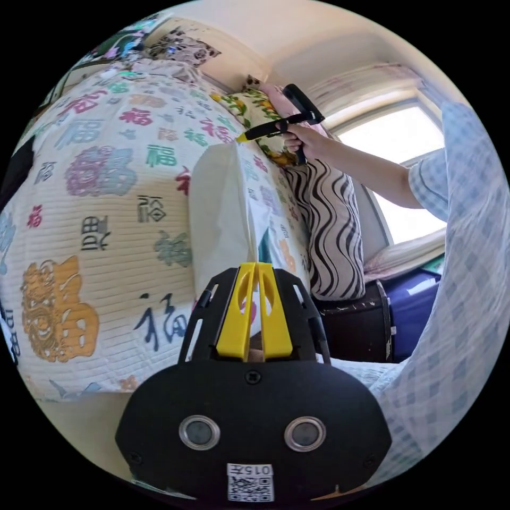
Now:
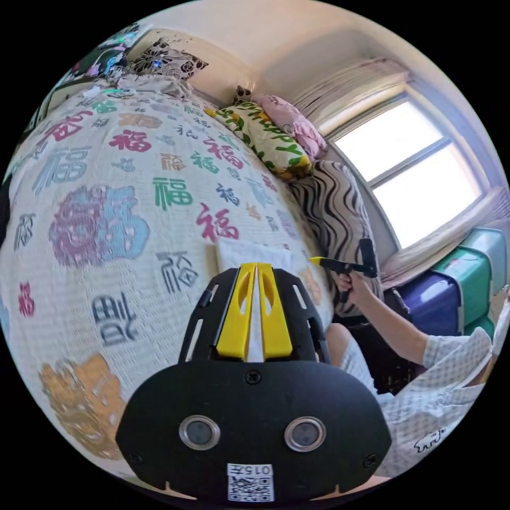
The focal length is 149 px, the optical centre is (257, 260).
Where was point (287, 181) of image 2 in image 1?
[283, 166]
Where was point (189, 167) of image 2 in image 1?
[181, 139]
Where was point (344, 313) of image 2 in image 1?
[321, 295]
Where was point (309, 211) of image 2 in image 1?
[300, 196]
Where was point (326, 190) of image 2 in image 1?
[316, 175]
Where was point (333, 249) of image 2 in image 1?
[316, 230]
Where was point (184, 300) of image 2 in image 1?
[149, 229]
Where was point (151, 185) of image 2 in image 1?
[146, 149]
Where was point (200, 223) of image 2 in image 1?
[178, 180]
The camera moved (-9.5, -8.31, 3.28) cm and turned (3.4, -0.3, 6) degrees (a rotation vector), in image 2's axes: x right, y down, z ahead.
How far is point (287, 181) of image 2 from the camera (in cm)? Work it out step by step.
In image 1: (283, 166)
Lens distortion: too large to triangulate
Depth ~ 100.7 cm
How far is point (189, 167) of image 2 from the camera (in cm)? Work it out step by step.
In image 1: (181, 139)
Lens distortion: too large to triangulate
Depth ~ 33.2 cm
